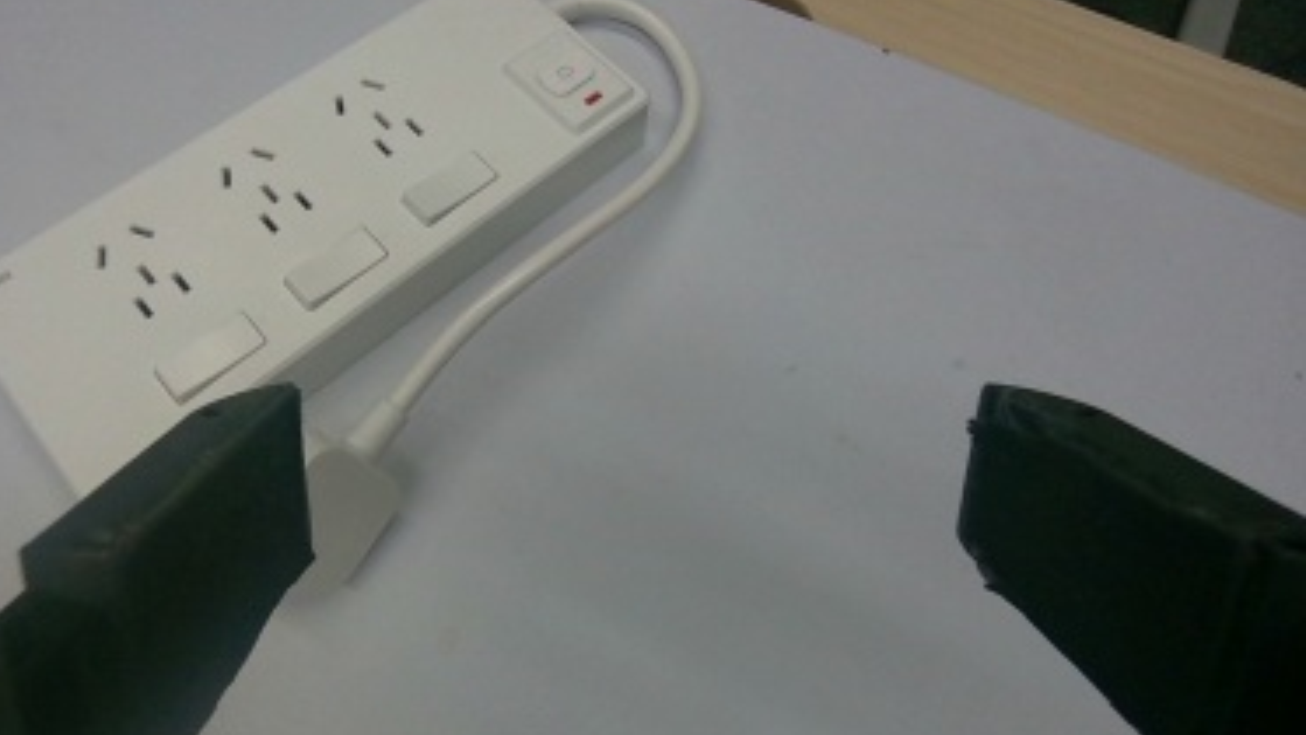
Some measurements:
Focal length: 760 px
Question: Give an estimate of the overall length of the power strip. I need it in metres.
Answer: 0.209

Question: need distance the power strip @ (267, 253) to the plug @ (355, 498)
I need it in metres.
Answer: 0.082

